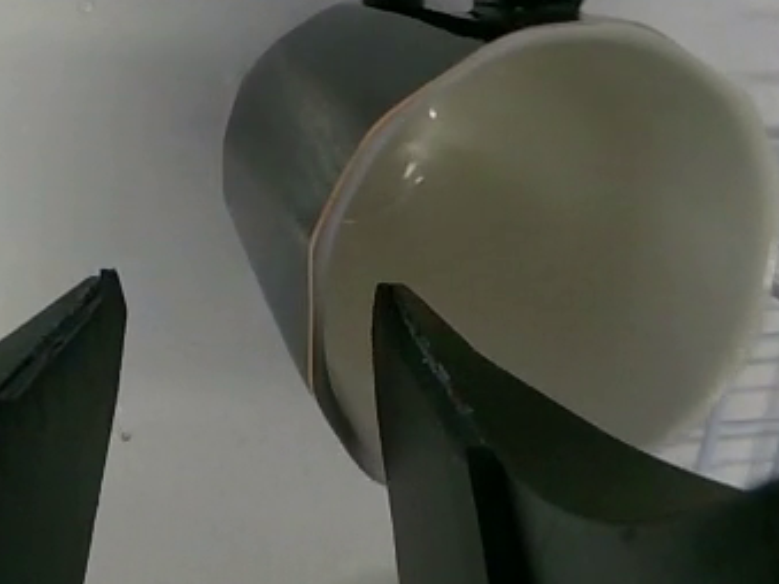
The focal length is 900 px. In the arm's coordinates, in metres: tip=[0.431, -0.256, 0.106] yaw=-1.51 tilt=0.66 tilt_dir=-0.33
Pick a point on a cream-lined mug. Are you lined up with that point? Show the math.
Cream-lined mug: at (635, 254)
Spot straight below the gripper: (161, 166)
Error right in the picture: about 0.068 m
Error up in the picture: about 0.005 m, ignoring height (the point only appears below the landing spot because of the viewpoint)
Picture right, in the arm's axes = (cos(yaw), sin(yaw)) = (cos(-1.51), sin(-1.51)) = (0.061, -0.998)
Picture up, in the arm's axes = (-sin(yaw), cos(yaw)) = (0.998, 0.061)
Move = error right * picture right + error up * picture up = 0.068 * (0.061, -0.998) + 0.005 * (0.998, 0.061) = (0.009, -0.068) m
New position = tip + move = (0.431, -0.256) + (0.009, -0.068) = (0.440, -0.324) m
Length of the move = sqrt(0.009^2 + (-0.068)^2) = 0.069 m
Lined up (within 0.02 m)? 0.069 >= 0.02, so no
